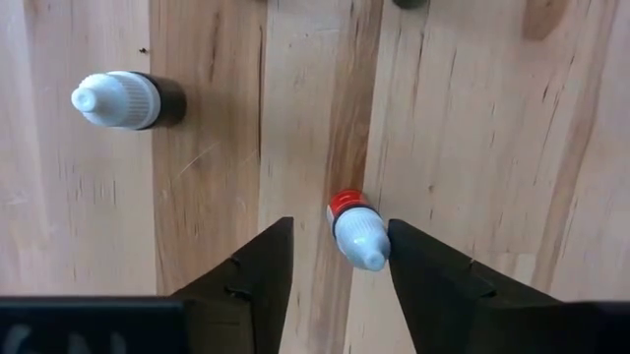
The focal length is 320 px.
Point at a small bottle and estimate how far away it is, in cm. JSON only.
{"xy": [357, 224], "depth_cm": 10.2}
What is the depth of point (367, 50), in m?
0.125
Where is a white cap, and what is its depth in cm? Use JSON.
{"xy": [116, 94], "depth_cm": 8.6}
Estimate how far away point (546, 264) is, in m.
0.152
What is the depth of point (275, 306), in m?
0.076
